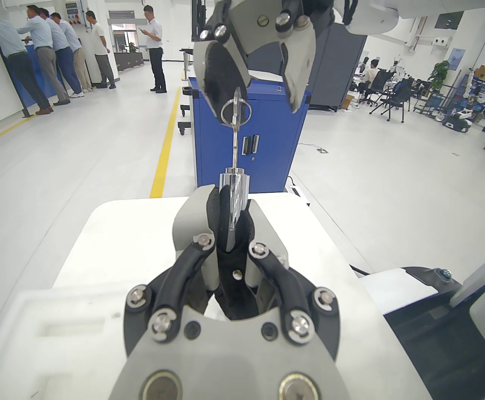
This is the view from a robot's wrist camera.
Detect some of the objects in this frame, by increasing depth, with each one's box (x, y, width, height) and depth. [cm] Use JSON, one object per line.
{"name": "blue tool cabinet", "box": [190, 78, 121, 115], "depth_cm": 107.9}
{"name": "white power strip", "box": [285, 184, 25, 22], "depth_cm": 164.9}
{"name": "dark gray cabinet", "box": [248, 23, 118, 86], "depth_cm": 335.2}
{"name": "black office chair", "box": [392, 77, 24, 34], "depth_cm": 400.8}
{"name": "black office chair", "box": [369, 87, 44, 36], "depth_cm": 415.0}
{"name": "black office chair", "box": [359, 70, 35, 34], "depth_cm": 442.9}
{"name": "dark gray cabinet", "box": [114, 52, 30, 19], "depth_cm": 517.9}

